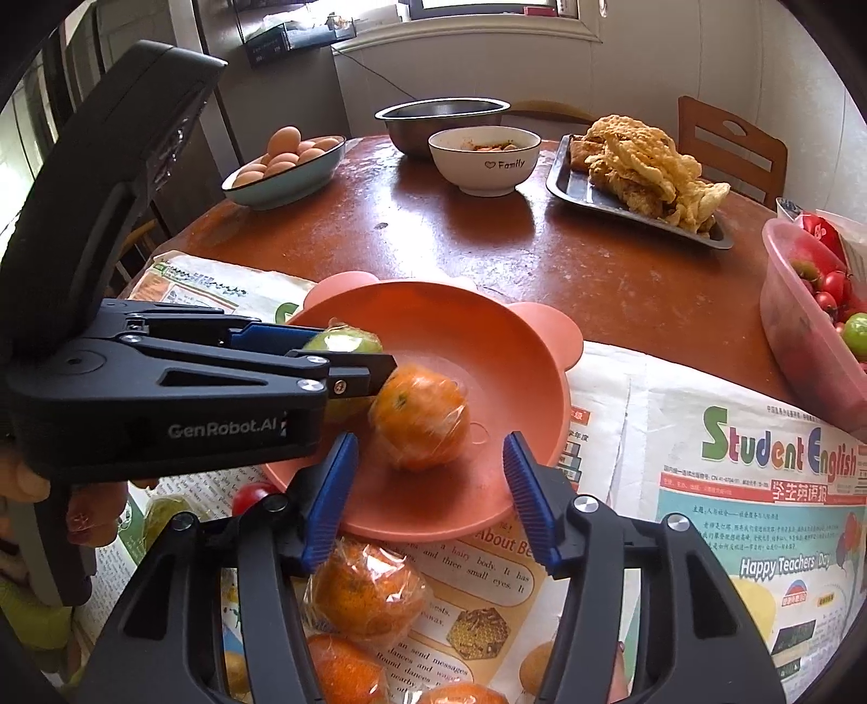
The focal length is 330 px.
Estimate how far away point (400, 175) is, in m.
0.37
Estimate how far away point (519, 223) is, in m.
0.27
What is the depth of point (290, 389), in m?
0.07
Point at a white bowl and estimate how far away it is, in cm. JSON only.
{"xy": [481, 156], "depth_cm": 24.6}
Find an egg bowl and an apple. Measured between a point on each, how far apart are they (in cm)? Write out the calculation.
Egg bowl: at (288, 168), depth ≈ 32.6 cm
Apple: at (342, 341), depth ≈ 14.6 cm
Difference across the image ≈ 25.5 cm
Depth difference = 32.6 − 14.6 = 18.0 cm
Distance = √(difference across the image² + depth difference²) = √(25.5² + 18.0²) = 31.2 cm
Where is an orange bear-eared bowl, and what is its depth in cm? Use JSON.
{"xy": [519, 379], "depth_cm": 15.1}
